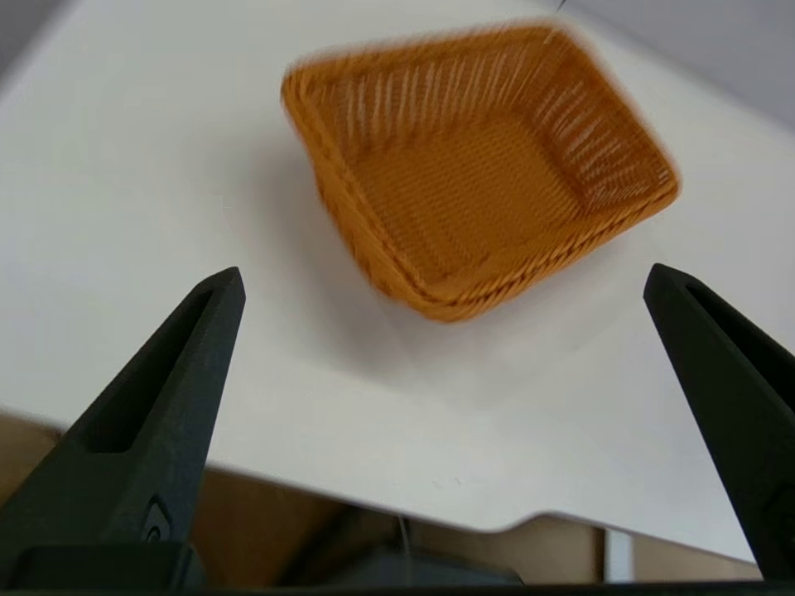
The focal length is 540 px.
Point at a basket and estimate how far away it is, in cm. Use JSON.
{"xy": [476, 165], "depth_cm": 47.3}
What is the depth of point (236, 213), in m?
0.37
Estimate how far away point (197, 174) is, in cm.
36.5
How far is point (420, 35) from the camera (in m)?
0.50
